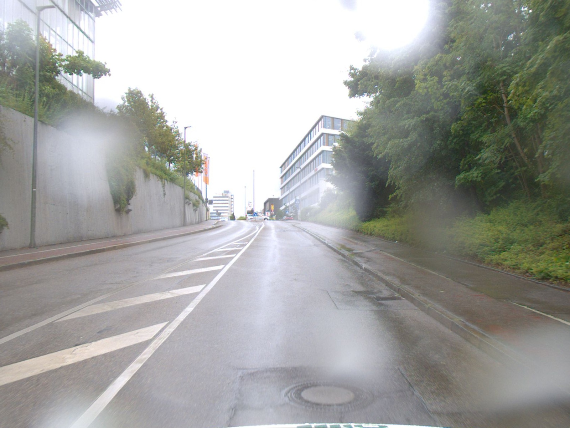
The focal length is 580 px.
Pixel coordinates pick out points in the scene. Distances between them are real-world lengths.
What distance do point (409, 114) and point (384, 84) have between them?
3068mm

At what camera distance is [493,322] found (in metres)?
7.29

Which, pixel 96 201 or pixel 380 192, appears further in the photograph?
pixel 380 192

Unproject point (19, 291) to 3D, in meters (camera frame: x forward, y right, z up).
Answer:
(11.12, -5.00, -1.38)

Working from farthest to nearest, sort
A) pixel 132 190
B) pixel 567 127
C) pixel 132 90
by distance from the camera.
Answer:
pixel 132 90 → pixel 132 190 → pixel 567 127

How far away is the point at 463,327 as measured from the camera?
7.38 meters

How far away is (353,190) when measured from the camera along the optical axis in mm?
38796

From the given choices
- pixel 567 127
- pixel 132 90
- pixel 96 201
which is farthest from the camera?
pixel 132 90

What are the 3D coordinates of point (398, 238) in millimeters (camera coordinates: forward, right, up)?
(25146, 5012, -1004)

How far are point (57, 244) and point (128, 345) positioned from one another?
1743 centimetres

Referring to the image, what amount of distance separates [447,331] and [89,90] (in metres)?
32.7

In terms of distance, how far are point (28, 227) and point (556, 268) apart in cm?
1701

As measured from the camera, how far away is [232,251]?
70.1 feet

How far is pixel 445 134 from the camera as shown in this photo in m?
22.1

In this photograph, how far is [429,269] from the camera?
546 inches

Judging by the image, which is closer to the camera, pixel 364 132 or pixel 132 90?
pixel 364 132

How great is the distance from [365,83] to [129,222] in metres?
14.9

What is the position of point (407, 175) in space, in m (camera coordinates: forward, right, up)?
(22.29, 4.78, 1.43)

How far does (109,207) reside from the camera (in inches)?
1139

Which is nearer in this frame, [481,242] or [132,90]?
[481,242]

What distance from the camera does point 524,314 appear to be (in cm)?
773

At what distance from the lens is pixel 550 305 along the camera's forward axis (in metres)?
8.50

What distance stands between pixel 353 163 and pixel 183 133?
2318cm
